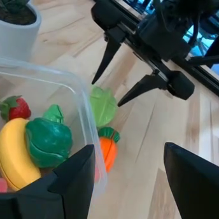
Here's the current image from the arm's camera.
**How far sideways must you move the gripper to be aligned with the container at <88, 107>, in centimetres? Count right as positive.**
-3.7

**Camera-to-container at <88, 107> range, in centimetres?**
25.9

